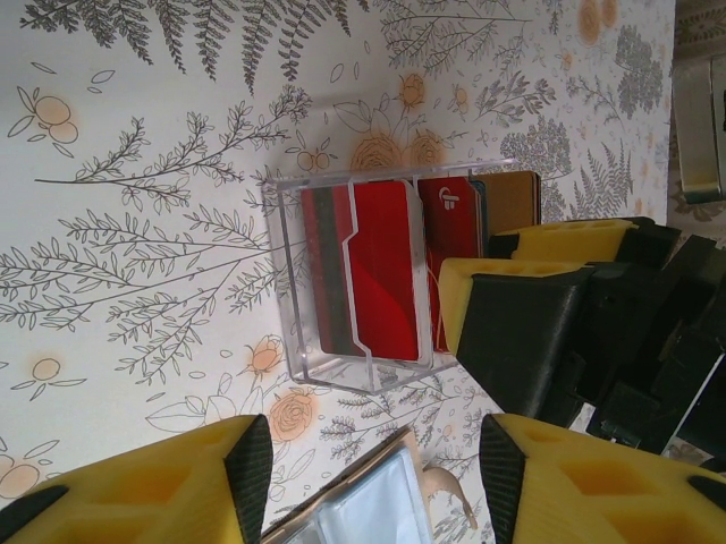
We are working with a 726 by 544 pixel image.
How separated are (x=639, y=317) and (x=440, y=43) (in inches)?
8.56

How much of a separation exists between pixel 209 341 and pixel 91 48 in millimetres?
125

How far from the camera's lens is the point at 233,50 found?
0.194 meters

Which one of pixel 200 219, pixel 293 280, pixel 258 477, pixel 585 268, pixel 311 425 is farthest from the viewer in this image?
pixel 311 425

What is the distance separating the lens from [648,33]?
46.5 cm

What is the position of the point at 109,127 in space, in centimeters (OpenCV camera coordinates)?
(-9.9, -5.6, 16.8)

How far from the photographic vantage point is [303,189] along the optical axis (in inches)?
8.43

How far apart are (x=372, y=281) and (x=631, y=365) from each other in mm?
111

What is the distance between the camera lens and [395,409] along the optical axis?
287mm

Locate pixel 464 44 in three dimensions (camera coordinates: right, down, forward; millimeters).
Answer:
(64, -150, 288)

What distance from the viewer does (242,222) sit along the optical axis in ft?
0.676

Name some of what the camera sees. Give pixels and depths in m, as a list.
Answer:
- rack (285, 285): 0.223 m
- card holder (363, 516): 0.271 m

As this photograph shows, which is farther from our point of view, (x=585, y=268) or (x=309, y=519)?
(x=309, y=519)

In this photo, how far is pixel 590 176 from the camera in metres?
0.421

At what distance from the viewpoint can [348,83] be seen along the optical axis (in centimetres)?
23.4

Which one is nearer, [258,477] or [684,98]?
[258,477]

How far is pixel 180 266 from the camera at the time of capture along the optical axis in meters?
0.191

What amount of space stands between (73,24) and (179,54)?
37 millimetres
